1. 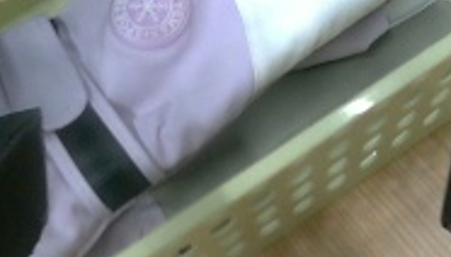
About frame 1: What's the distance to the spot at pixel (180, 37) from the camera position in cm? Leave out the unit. 18.6
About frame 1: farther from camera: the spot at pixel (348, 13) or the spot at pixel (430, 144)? spot at pixel (430, 144)
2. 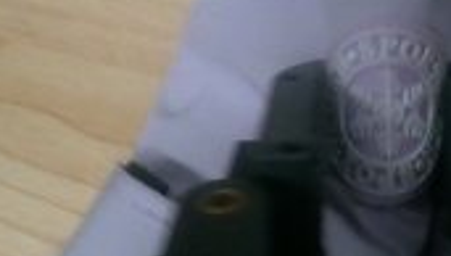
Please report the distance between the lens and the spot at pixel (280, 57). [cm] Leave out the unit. 13.0
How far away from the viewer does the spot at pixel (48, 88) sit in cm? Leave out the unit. 17.0
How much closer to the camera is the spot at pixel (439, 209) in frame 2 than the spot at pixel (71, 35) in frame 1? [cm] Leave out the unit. 10.7
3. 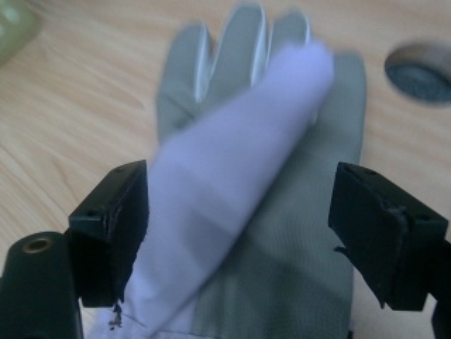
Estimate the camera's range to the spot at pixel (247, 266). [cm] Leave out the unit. 13.5
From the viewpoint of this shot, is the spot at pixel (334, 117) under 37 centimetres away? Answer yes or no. yes
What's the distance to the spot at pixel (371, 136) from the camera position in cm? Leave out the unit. 17.3
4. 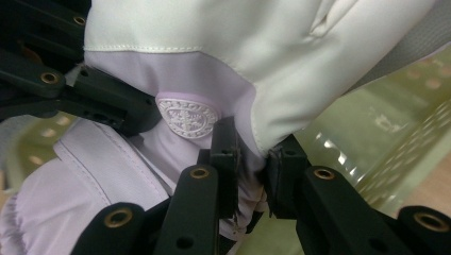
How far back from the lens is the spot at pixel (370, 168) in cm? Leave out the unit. 18.3
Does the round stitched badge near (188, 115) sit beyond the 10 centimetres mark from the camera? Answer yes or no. no
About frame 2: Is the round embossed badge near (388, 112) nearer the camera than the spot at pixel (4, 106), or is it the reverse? round embossed badge near (388, 112)
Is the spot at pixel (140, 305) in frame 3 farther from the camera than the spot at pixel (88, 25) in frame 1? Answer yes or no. no
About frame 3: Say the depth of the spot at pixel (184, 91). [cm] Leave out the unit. 17.8
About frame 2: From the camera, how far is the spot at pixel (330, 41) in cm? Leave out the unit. 11.4
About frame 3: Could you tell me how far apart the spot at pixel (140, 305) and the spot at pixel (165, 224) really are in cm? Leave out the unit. 3.7
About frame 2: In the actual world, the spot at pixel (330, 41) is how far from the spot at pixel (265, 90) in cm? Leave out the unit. 2.3
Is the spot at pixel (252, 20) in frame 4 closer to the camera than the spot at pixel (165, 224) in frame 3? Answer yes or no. yes
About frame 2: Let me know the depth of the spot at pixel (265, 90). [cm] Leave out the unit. 13.1
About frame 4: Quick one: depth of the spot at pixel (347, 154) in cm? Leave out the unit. 19.1
